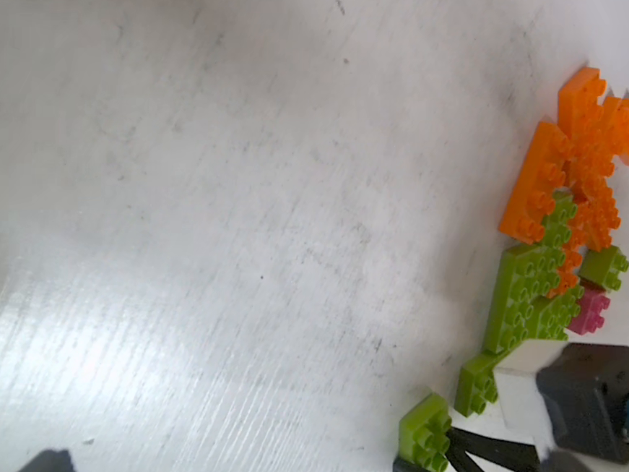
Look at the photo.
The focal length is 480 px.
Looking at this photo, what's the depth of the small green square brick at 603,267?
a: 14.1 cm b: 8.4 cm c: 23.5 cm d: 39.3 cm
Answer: d
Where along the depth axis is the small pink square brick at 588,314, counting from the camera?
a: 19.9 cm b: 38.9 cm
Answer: b
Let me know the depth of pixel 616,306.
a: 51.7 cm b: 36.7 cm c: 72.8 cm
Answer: a
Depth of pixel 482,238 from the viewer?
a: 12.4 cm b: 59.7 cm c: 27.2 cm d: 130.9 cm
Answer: c
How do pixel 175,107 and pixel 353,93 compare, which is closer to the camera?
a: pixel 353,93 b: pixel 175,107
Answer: b
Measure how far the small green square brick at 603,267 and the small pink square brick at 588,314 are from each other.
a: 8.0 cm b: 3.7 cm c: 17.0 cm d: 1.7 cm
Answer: b
